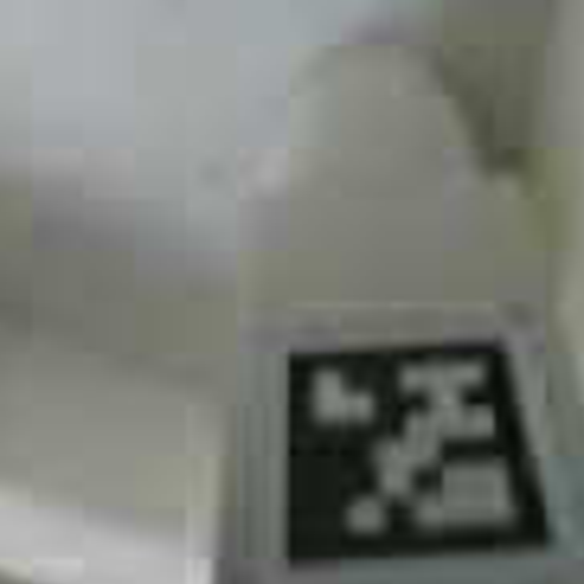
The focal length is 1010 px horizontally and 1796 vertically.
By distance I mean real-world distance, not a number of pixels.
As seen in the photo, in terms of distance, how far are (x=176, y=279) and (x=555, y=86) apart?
5.7cm

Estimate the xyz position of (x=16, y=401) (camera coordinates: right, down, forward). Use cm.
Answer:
(-3.8, 0.8, 14.3)

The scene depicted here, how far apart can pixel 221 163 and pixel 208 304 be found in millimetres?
13

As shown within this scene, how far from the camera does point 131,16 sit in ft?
0.47

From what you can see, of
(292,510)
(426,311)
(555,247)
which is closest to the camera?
(292,510)

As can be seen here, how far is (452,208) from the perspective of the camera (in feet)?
0.36

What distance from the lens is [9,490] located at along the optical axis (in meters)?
0.13

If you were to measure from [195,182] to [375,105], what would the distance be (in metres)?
0.03

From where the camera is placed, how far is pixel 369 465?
80 millimetres

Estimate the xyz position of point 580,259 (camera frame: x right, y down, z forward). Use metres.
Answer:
(0.035, -0.002, 0.121)

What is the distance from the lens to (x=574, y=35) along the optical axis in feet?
0.42

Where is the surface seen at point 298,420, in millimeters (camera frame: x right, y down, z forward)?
(1, 6, 87)

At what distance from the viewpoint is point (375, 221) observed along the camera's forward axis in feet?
0.35

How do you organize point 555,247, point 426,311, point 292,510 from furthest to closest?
point 555,247
point 426,311
point 292,510

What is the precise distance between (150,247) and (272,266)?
4.9 cm

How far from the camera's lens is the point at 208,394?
154mm

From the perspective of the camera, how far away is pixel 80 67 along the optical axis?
144 mm

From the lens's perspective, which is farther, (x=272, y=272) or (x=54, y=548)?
(x=54, y=548)

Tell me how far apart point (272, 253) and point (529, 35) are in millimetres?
53

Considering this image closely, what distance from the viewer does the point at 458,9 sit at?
141mm

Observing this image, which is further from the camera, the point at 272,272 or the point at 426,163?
the point at 426,163

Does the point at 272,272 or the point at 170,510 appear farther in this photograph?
the point at 170,510
